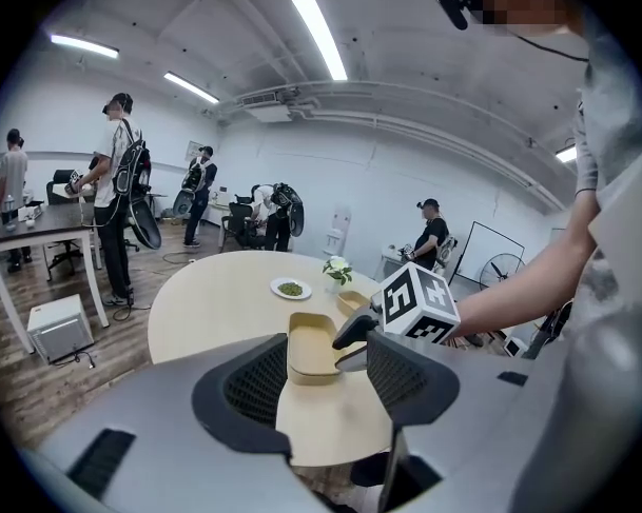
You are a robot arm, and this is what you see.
Checking: how far is pixel (249, 170) from my camera right now? No need to be exact. Tell me briefly.
=> Estimated at 3.5 metres.
distance from camera to pixel (329, 180)? No need to be exact. Tell me briefly.
=> I'd say 2.9 metres.
Which of pixel (399, 171) and pixel (313, 278) is at the greater distance from the camera? Tell me briefly.
=> That's pixel (399, 171).
